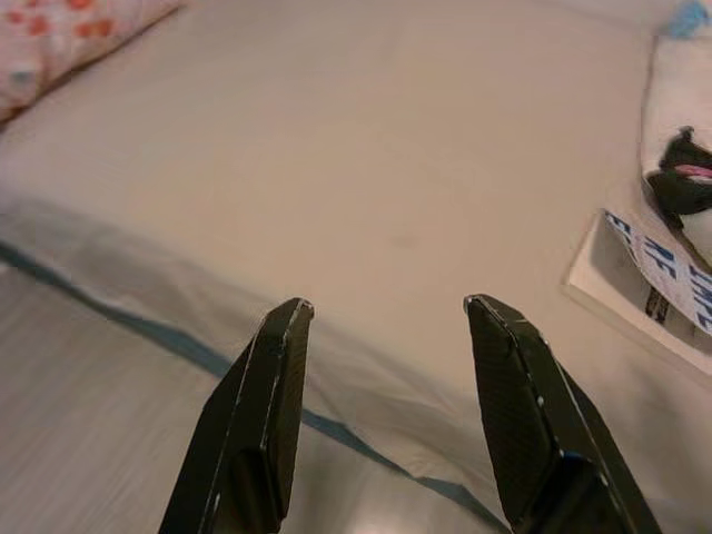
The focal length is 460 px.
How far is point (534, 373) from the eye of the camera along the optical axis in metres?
0.08

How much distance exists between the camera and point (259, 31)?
80.4 cm

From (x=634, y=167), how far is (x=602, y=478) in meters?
0.66

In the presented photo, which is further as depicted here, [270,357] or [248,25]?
[248,25]

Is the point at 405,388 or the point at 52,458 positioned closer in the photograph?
the point at 405,388

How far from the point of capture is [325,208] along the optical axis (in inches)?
21.57

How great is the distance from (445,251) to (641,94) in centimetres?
48.5

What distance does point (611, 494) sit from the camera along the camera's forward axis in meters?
0.06

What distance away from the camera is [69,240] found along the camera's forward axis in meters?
0.61

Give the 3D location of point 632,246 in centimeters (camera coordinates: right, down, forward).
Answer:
(29.9, -2.1, 50.5)

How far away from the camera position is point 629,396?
0.43 meters

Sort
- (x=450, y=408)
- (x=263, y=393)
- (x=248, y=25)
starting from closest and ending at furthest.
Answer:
(x=263, y=393) < (x=450, y=408) < (x=248, y=25)

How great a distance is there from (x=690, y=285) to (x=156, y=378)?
88.3 centimetres

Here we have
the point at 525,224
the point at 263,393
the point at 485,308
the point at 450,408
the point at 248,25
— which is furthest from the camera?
the point at 248,25

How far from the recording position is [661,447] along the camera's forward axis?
415 millimetres

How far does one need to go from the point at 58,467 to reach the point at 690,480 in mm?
955

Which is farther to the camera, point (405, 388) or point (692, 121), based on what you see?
point (692, 121)

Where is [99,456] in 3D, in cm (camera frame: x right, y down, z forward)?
(-48.3, 35.0, 82.6)

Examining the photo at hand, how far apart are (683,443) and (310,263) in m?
0.40

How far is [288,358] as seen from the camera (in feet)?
0.27

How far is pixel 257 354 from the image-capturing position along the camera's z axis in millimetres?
83

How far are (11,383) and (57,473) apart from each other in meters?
0.21

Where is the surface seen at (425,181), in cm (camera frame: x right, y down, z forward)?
(7.8, -10.5, 57.4)
